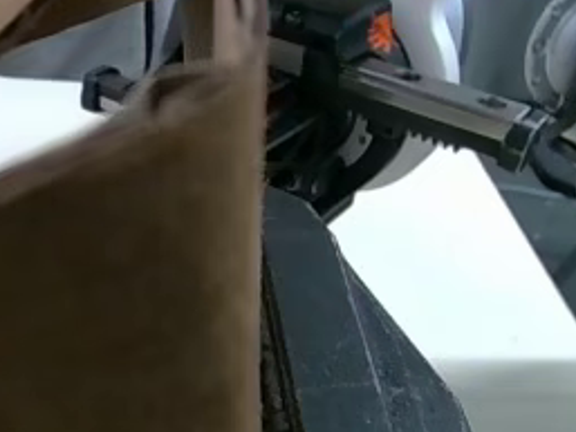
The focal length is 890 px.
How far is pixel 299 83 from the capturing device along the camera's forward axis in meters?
0.202

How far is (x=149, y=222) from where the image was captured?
0.050 meters

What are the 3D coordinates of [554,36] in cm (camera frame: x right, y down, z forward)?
(8.2, -5.7, 29.0)

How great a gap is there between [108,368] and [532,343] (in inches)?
16.64

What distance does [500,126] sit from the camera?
0.179 metres

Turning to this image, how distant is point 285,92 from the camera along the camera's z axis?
204 millimetres

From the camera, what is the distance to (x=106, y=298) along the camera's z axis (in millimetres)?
51

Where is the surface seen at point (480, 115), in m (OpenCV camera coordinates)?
(0.037, -0.020, 0.182)

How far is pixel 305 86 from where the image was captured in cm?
20.2

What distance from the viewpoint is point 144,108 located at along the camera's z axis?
50mm

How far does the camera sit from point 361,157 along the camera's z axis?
0.208 m

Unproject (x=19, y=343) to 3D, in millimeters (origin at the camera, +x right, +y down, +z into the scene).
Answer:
(-16, 7, 50)

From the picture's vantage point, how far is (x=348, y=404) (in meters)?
0.066

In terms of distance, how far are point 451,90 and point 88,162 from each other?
0.149 meters
